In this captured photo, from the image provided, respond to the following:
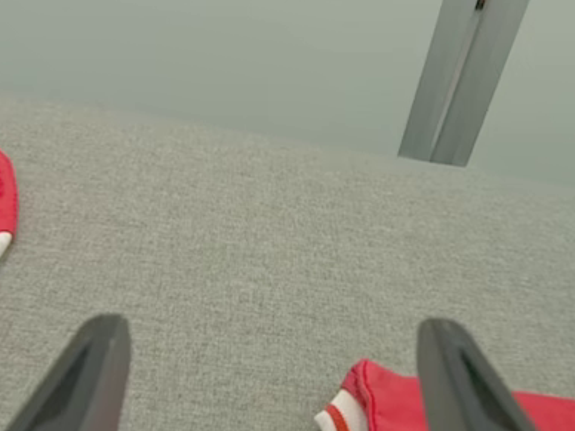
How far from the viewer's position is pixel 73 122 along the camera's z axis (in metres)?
0.41

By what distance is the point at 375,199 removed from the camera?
0.38 meters

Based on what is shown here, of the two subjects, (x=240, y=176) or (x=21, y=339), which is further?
(x=240, y=176)

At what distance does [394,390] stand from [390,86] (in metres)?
0.55

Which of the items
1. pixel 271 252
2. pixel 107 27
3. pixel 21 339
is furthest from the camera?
pixel 107 27

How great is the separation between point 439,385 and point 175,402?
14.7 centimetres

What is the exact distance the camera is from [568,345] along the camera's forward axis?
0.949 ft

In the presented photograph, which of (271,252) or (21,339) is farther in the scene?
(271,252)

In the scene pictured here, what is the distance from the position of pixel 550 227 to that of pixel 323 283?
0.16m

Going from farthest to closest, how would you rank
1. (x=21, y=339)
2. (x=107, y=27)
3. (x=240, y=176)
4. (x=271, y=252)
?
(x=107, y=27) > (x=240, y=176) > (x=271, y=252) > (x=21, y=339)

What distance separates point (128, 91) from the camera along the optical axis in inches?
28.51

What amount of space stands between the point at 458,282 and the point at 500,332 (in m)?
0.03

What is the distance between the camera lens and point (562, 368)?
0.28m

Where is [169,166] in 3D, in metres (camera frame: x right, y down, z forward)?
(-0.059, -0.024, 0.368)

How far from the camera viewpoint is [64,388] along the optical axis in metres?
0.09

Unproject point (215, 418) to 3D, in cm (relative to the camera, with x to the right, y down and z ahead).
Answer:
(-2.3, 6.4, 22.2)

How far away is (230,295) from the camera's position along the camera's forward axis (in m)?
0.28

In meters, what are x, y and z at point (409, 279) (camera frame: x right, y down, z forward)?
(0.052, 0.027, 0.311)

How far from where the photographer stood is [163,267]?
287 mm

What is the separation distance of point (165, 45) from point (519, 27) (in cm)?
33.3

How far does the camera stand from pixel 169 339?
249 millimetres

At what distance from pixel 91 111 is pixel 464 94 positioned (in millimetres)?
435
